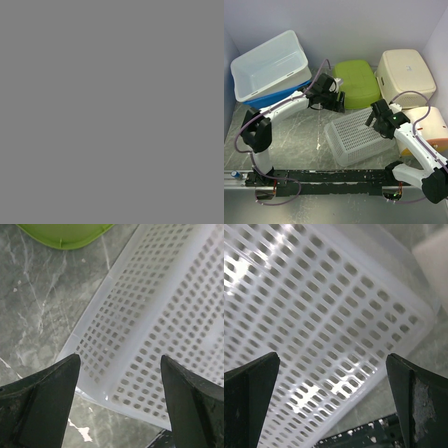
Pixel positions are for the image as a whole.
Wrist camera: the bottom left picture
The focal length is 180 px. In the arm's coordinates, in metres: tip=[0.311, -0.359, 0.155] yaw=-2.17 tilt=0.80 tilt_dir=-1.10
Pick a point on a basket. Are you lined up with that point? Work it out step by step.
Basket: pixel (179, 308)
Spot straight below the gripper: (103, 343)
Error right in the image ≈ 0.079 m
Error up in the image ≈ 0.039 m
Image right, in the arm's axes = (cos(yaw), sin(yaw)) = (cos(-2.17), sin(-2.17)) = (-0.564, -0.826)
Image up, in the arm's axes = (-sin(yaw), cos(yaw)) = (0.826, -0.564)
Move = error right * image right + error up * image up = 0.079 * (-0.564, -0.826) + 0.039 * (0.826, -0.564) = (-0.012, -0.087) m
New position = tip + move = (0.311, -0.359) + (-0.012, -0.087) = (0.299, -0.446) m
Distance to move = sqrt((-0.012)^2 + (-0.087)^2) = 0.088 m
Lined up (within 0.02 m)? 0.088 >= 0.02, so no
